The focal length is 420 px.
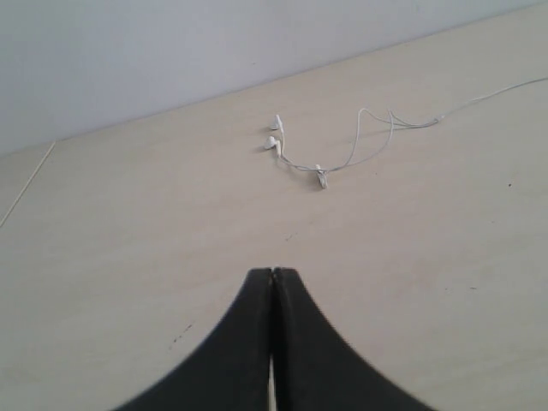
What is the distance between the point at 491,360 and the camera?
0.249 meters

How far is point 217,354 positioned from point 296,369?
14mm

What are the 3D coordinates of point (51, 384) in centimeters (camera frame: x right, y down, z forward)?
(-16.4, 14.7, 31.6)

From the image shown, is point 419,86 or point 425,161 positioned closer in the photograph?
point 425,161

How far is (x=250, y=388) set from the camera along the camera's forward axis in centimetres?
6.3

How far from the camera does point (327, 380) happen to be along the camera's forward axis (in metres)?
0.067

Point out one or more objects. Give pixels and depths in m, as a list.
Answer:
- earbuds (272, 140): 0.507 m

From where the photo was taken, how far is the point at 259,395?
62mm

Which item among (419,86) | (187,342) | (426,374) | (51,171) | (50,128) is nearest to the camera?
(426,374)

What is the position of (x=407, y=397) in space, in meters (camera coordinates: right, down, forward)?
(0.020, 0.031, 0.063)

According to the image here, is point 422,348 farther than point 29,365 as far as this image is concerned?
No

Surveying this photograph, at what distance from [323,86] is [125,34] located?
11.23 inches

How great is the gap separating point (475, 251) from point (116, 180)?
41.9cm

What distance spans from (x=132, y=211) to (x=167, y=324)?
178 mm

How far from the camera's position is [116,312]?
0.356 metres

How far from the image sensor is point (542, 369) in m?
0.237

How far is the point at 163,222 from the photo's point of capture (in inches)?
17.35

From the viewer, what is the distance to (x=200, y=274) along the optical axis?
0.365m
